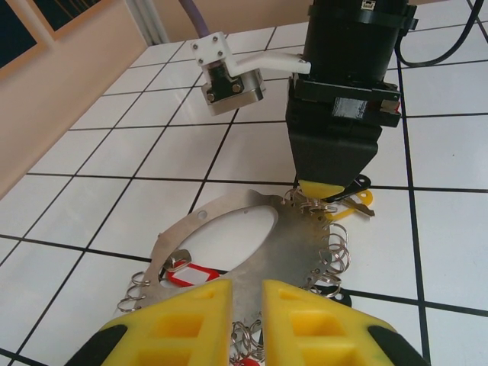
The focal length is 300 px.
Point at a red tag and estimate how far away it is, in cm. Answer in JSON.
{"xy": [206, 274], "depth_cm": 25.2}
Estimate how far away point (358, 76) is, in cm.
17.0
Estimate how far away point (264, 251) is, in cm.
25.3
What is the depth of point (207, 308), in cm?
7.2
